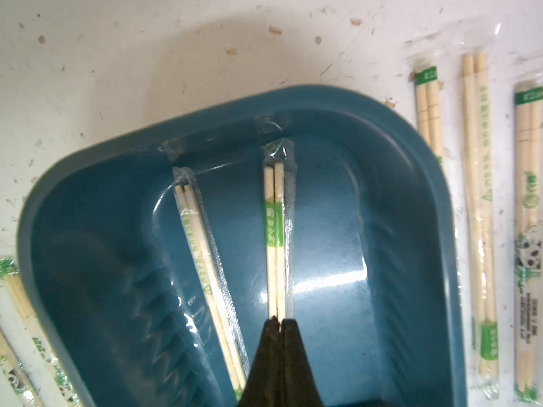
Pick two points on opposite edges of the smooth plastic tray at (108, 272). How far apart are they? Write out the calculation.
Real span ~ 16.0 cm
Edges: (17, 246), (454, 246)
Span in pixels = 454 - 17 = 437 px
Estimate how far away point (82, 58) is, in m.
0.130
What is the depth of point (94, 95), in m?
0.135
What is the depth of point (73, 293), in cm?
10.2
